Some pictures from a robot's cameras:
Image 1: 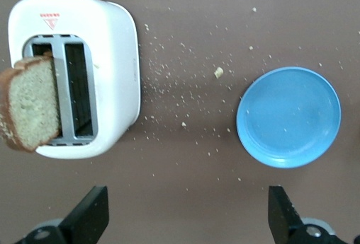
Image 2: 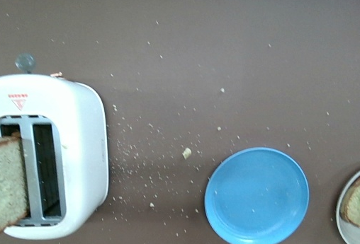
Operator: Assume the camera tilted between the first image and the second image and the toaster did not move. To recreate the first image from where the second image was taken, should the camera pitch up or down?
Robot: down
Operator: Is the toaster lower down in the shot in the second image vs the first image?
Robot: yes
